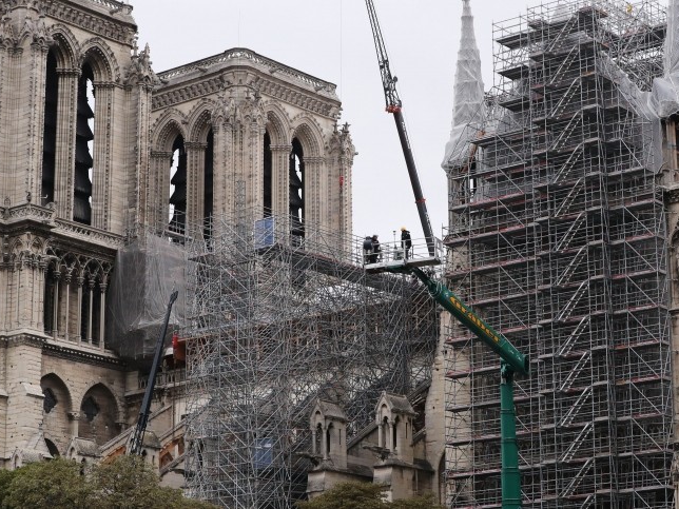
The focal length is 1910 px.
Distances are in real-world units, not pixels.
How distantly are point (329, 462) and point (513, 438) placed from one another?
57.4 ft

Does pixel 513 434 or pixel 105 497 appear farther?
pixel 105 497

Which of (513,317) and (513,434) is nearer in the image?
(513,434)

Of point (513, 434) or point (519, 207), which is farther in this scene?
point (519, 207)

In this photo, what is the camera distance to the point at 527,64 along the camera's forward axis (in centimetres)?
7933

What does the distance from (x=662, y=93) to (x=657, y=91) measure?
0.37 meters

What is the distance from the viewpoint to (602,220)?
7364cm

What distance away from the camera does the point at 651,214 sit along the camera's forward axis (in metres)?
73.5

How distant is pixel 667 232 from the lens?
73.6 meters

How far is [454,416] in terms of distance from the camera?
77945 mm

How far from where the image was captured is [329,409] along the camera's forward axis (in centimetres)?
7906

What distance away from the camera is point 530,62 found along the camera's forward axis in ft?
259

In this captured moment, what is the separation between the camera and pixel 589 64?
76.4 m

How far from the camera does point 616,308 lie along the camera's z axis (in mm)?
72705

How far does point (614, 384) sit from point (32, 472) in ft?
76.4

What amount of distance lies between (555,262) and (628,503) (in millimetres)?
9923

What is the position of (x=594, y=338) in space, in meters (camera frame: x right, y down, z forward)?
(9.67, 3.20, 72.70)

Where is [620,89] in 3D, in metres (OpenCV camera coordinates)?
(11.01, -6.49, 75.02)

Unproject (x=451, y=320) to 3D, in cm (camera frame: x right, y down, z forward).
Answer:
(464, 275, 7913)

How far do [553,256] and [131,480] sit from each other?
18.6 metres

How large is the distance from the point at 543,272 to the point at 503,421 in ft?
45.3
